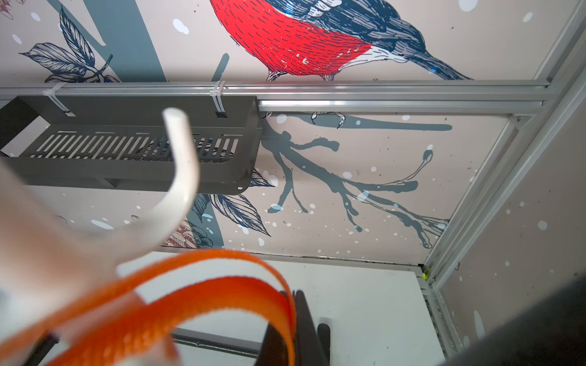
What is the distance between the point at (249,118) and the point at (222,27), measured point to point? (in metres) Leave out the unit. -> 0.145
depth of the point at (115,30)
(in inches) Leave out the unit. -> 12.8
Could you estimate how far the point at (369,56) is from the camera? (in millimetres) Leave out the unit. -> 309
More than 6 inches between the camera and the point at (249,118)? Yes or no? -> Yes
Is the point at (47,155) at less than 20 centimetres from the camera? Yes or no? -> No
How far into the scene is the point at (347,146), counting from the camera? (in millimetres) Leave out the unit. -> 400
